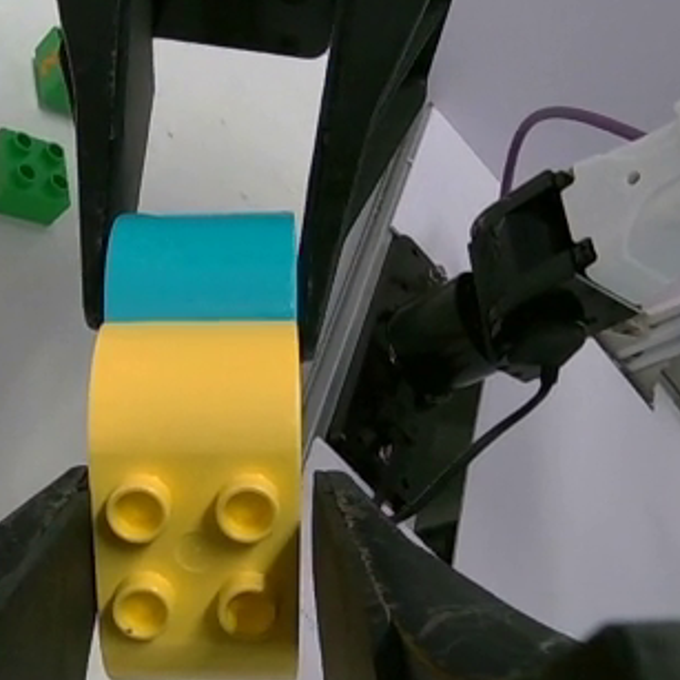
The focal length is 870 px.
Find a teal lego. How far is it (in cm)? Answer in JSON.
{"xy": [200, 269], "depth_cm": 14.6}
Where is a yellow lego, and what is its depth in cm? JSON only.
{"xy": [193, 557], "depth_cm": 13.5}
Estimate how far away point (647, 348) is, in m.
0.815
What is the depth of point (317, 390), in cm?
48.1
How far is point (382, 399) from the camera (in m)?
0.513
